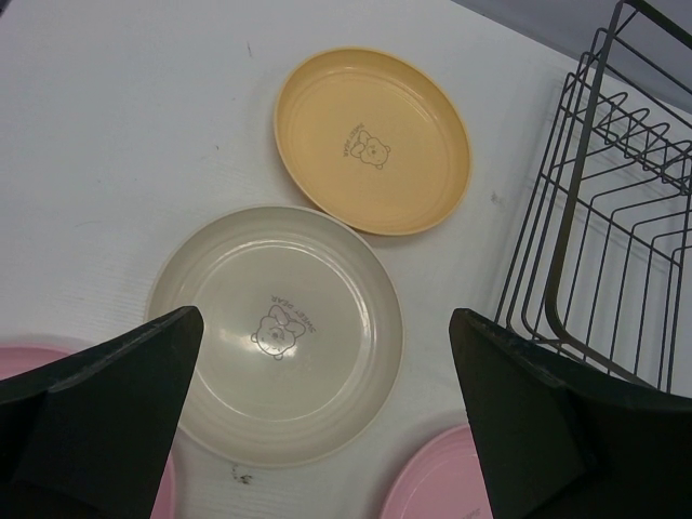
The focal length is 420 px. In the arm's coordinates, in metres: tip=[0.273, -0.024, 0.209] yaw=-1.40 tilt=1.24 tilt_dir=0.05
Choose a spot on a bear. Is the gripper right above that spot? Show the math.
Bear: at (277, 334)
Going straight down, the gripper lands at: (254, 368)
Offset right in the picture ≈ 0.016 m
Offset up in the picture ≈ 0.026 m
Picture right, in the arm's axes = (cos(yaw), sin(yaw)) = (cos(-1.40), sin(-1.40)) = (0.170, -0.985)
Picture up, in the arm's axes = (-sin(yaw), cos(yaw)) = (0.985, 0.170)
Move = offset right · picture right + offset up · picture up = 0.016 · (0.170, -0.985) + 0.026 · (0.985, 0.170) = (0.028, -0.011) m
New position = tip + move = (0.273, -0.024) + (0.028, -0.011) = (0.301, -0.035) m
Distance to move = √(0.028² + (-0.011)²) = 0.030 m
Lined up (within 0.02 m)? 0.030 ≥ 0.02, so no
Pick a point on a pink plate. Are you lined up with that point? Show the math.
Pink plate: at (440, 486)
Going straight down, the gripper lands at: (254, 368)
Offset right in the picture ≈ 0.155 m
Offset up in the picture ≈ -0.090 m
Picture right, in the arm's axes = (cos(yaw), sin(yaw)) = (cos(-1.40), sin(-1.40)) = (0.170, -0.985)
Picture up, in the arm's axes = (-sin(yaw), cos(yaw)) = (0.985, 0.170)
Move = offset right · picture right + offset up · picture up = 0.155 · (0.170, -0.985) + (-0.090) · (0.985, 0.170) = (-0.062, -0.168) m
New position = tip + move = (0.273, -0.024) + (-0.062, -0.168) = (0.211, -0.192) m
Distance to move = √((-0.062)² + (-0.168)²) = 0.179 m
Lined up (within 0.02 m)? 0.179 ≥ 0.02, so no
